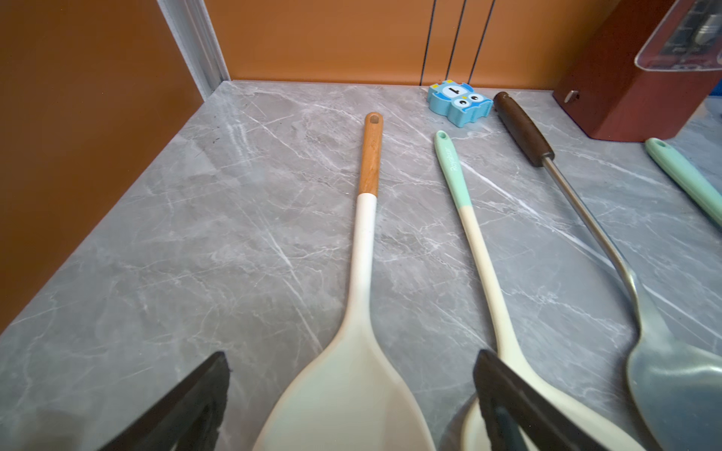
Is the wood handle at (x=370, y=162) leftwards compared to the claw?
No.
find the forward offset of the wood handle at (x=370, y=162) from the fingertips along the approach axis
Close to 0.177 m.
